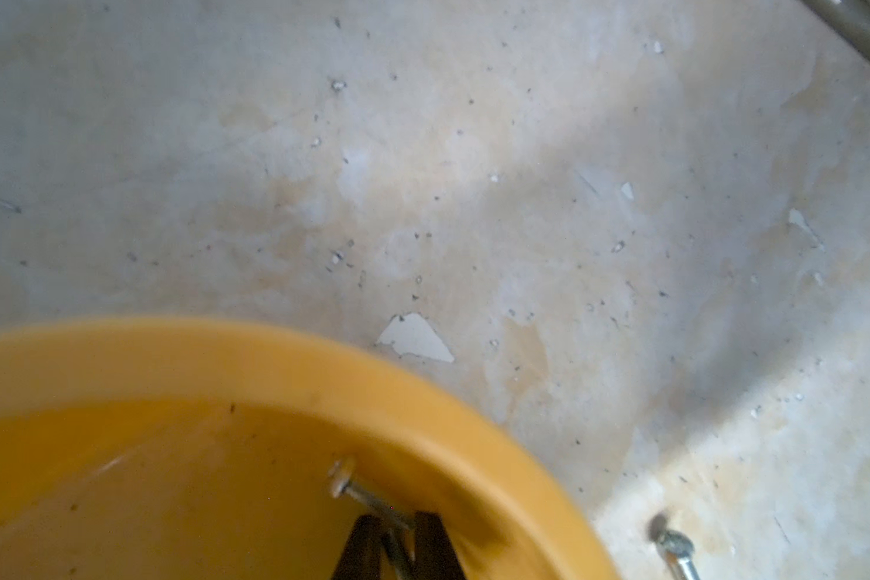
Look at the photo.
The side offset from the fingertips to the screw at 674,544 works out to 0.08 meters right.
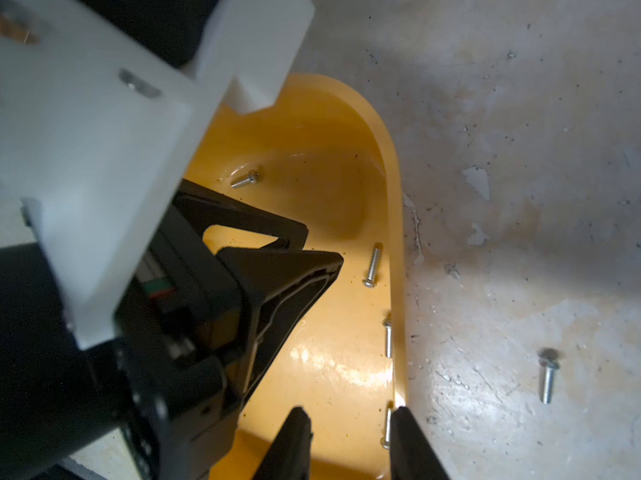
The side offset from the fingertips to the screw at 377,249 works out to 0.03 meters right.
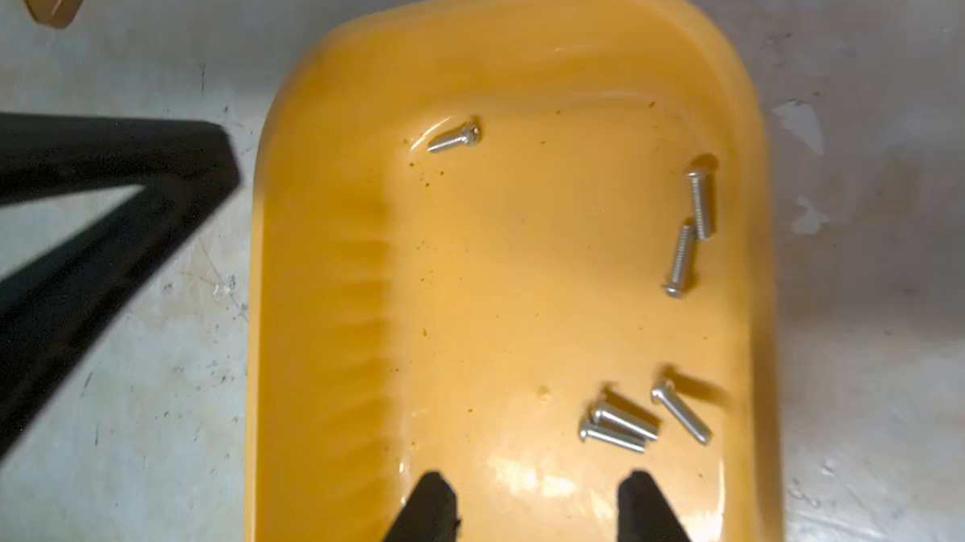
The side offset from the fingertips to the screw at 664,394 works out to 0.05 meters right.
